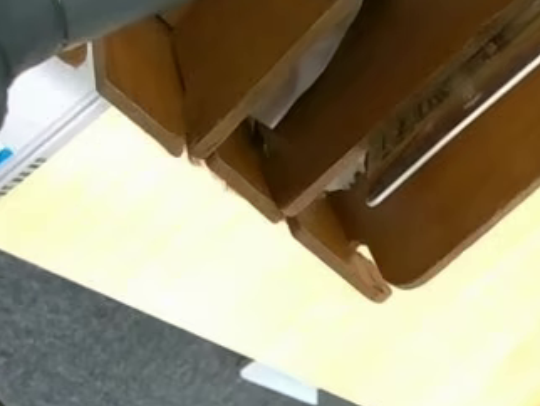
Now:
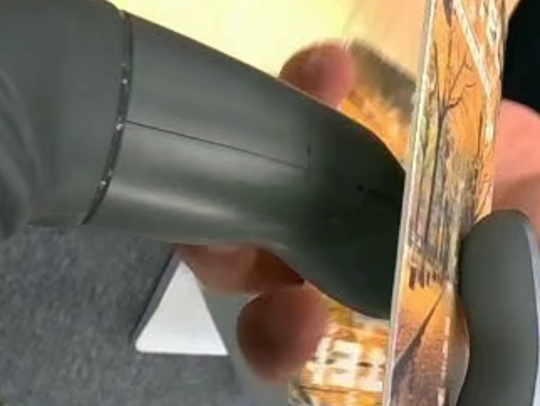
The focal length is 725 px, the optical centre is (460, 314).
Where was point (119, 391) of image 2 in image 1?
[209, 403]
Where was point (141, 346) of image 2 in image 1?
[245, 374]
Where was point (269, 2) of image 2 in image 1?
[506, 281]
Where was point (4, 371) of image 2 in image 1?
[121, 354]
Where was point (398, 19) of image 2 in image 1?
out of view
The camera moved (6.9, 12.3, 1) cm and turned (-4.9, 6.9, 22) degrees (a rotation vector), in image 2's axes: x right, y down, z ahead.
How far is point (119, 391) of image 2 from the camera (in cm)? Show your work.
Same point in image 1: (209, 403)
Lens distortion: small
Corrected for the turn = (209, 403) rotated by (4.9, -6.9, -22) degrees = (155, 452)
Shift in y = 452 - 391 = 61 px
Pixels from centre = 452 - 314 = 138 px
Depth = (focal length * move down - pixels from centre * move ahead) / shift = (725 * 12.3 - 138 * 1) / 61 = (8917.5 - 138) / 61 = 8779.5 / 61 = 143.9 cm
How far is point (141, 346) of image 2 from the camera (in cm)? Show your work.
Same point in image 1: (245, 374)
Lens distortion: small
Corrected for the turn = (245, 374) rotated by (4.9, -6.9, -22) degrees = (179, 410)
Shift in y = 410 - 346 = 64 px
Pixels from centre = 410 - 314 = 96 px
Depth = (focal length * move down - pixels from centre * move ahead) / shift = (725 * 12.3 - 96 * 1) / 64 = (8917.5 - 96) / 64 = 8821.5 / 64 = 137.8 cm
